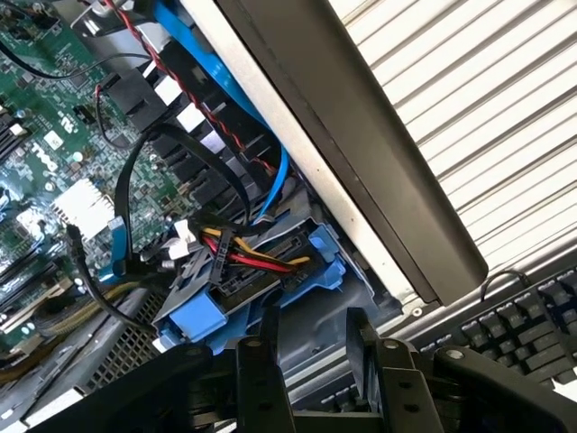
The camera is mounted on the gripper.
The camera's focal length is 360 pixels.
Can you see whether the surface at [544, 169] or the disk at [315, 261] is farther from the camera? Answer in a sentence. The surface at [544, 169] is the farther one.
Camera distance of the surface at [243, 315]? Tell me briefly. 22 centimeters or so.
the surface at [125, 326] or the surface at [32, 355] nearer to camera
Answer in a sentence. The surface at [125, 326] is in front.
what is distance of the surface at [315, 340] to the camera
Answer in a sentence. The surface at [315, 340] sits about 22 centimeters away.
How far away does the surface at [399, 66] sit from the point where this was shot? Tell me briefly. 30 centimeters, roughly.
